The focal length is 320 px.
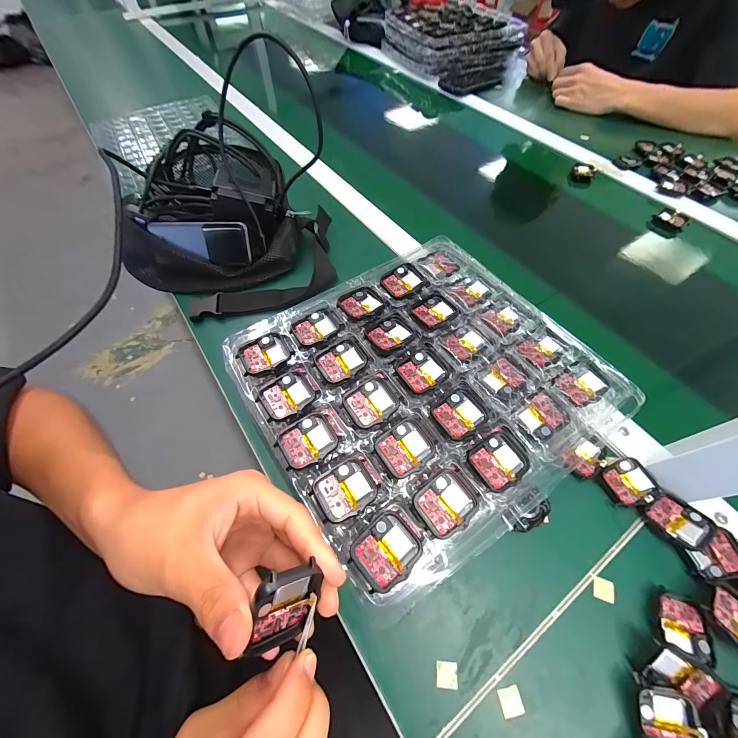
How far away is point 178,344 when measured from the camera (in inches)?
49.09

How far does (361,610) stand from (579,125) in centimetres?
104.0

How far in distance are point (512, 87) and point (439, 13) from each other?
26.6cm

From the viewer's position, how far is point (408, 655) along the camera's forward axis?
0.811 feet

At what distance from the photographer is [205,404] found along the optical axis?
1.197 m

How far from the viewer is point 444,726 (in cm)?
22.7

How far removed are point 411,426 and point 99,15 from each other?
1.748 metres

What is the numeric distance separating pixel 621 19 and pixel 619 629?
121.4cm

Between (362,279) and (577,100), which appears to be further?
(577,100)

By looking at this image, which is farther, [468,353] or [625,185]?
[625,185]

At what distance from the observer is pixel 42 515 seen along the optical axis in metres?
0.247

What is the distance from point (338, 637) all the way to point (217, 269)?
45.4 centimetres

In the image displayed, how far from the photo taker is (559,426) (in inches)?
11.05

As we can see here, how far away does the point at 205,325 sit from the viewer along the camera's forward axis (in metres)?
0.412

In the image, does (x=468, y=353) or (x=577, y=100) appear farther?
(x=577, y=100)

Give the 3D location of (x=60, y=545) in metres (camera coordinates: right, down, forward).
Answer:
(-0.243, 0.139, 0.252)

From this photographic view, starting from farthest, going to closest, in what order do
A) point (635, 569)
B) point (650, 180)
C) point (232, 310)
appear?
point (650, 180) > point (232, 310) > point (635, 569)

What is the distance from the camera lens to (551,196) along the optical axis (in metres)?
0.976

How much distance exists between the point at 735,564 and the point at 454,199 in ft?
4.082

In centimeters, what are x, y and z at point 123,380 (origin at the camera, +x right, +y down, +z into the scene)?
(-90.3, 4.4, 117.5)

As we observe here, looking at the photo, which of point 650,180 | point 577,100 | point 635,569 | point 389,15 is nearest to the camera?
point 635,569

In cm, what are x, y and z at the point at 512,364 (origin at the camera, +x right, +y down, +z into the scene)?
(13.9, -0.4, 30.9)

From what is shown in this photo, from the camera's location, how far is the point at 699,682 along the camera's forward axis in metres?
0.224
